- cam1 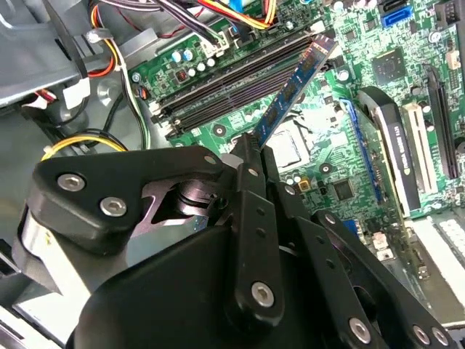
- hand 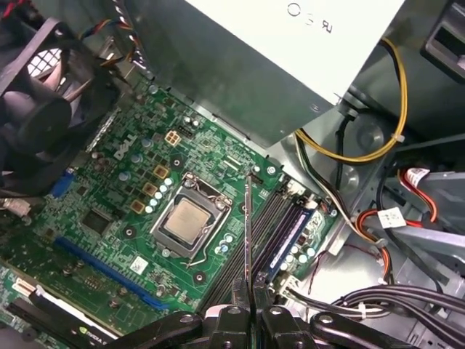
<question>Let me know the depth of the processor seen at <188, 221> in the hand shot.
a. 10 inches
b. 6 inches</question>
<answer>a. 10 inches</answer>
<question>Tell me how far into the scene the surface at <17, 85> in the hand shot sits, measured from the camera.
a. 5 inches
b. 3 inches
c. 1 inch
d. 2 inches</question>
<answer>a. 5 inches</answer>
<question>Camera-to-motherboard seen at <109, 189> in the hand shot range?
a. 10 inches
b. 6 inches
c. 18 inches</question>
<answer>a. 10 inches</answer>
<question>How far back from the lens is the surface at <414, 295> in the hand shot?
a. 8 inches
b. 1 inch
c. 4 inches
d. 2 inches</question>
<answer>a. 8 inches</answer>
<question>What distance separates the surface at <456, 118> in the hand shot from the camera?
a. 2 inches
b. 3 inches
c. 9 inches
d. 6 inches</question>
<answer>c. 9 inches</answer>
